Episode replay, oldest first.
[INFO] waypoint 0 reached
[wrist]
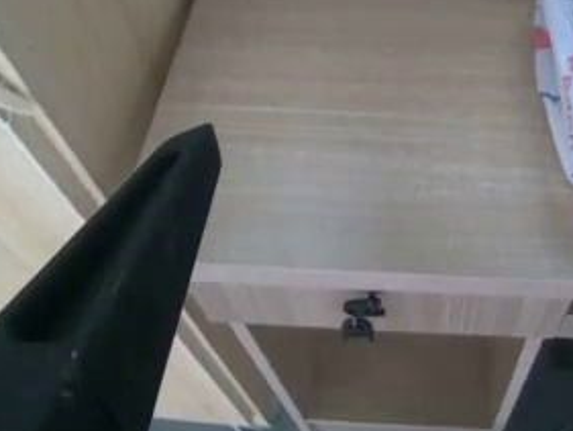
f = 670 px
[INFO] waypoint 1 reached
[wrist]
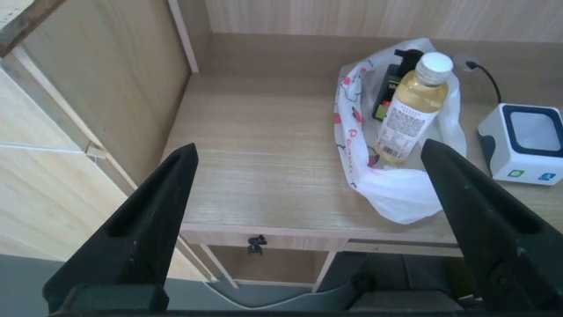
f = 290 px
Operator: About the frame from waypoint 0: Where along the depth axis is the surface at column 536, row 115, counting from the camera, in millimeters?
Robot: Approx. 473 millimeters.
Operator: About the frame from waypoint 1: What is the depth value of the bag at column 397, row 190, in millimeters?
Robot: Approx. 368 millimeters.
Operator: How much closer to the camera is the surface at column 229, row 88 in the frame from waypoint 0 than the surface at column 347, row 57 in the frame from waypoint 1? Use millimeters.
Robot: 93 millimeters.
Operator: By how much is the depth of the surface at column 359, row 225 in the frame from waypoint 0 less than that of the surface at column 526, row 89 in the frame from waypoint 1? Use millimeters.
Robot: 113 millimeters.
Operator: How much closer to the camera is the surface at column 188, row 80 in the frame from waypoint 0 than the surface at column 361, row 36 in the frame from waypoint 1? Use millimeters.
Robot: 115 millimeters.
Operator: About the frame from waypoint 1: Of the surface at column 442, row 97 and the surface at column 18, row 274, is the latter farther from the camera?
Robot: Yes.
